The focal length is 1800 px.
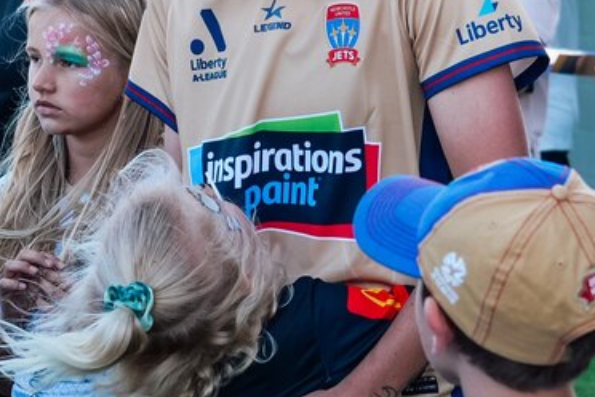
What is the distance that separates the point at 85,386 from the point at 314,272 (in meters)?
0.53

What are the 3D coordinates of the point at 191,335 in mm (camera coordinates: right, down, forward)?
(-176, 226, 2982)

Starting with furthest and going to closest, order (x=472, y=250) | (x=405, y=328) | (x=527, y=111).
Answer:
1. (x=527, y=111)
2. (x=405, y=328)
3. (x=472, y=250)

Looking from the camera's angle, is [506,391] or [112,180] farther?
[112,180]

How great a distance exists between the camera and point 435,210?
8.31 feet

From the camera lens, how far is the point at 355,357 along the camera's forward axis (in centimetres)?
298

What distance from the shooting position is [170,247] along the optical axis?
117 inches

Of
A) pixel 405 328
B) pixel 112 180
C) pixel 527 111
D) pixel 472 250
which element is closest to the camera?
pixel 472 250

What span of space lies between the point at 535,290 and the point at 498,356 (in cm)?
11

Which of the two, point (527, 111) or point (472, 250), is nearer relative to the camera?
point (472, 250)

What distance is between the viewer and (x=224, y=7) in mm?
3101

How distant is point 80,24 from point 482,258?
1.60 meters

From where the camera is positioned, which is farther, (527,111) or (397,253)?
(527,111)

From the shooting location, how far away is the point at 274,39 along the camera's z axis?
302 cm

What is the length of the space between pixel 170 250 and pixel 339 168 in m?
0.31

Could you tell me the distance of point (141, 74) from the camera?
334 centimetres

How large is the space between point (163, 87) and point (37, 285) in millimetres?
518

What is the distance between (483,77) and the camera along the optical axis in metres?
2.93

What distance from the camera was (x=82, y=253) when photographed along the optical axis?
3358mm

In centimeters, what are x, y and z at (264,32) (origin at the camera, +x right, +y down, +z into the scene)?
(-6, -28, 303)

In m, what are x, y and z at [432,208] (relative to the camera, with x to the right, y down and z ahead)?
(0.19, 0.01, 2.54)

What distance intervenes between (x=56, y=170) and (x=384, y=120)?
1.13m

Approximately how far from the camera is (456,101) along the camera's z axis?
2.95 metres
